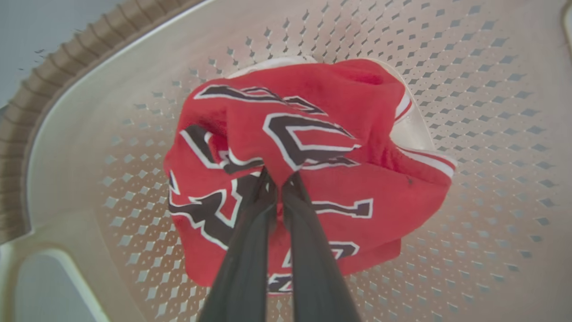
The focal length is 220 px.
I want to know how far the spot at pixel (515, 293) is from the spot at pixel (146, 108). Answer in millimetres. 268
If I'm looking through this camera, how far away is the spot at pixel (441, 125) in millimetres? 227
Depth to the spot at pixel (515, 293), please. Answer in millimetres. 135
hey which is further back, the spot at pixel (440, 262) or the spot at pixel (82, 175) spot at pixel (440, 262)
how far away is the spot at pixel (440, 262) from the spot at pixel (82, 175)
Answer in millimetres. 265
